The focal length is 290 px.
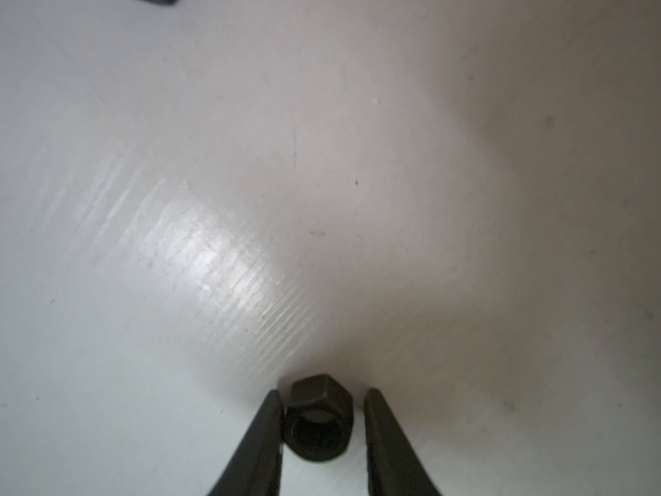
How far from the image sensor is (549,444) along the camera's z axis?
101mm

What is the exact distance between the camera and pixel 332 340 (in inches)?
3.68

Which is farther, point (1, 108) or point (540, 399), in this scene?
point (540, 399)

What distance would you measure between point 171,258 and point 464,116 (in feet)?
0.30

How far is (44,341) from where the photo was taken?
0.09 m

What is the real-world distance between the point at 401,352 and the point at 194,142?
8.6cm

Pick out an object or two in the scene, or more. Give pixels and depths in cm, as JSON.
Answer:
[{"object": "black nut", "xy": [319, 419], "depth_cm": 9.3}]

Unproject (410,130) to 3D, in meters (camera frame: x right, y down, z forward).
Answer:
(0.022, -0.030, 0.078)

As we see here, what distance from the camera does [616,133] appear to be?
0.257 feet

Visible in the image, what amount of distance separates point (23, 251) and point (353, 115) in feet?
0.34

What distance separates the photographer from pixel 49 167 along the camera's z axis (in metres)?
0.08

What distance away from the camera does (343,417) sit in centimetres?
8.8

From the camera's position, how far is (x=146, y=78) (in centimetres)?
7.4

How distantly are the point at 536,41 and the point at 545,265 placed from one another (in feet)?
0.19

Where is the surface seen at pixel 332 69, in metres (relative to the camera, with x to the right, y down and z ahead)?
(0.000, -0.044, 0.074)

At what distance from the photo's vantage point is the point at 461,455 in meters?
0.10

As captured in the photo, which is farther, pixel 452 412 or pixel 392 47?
pixel 452 412
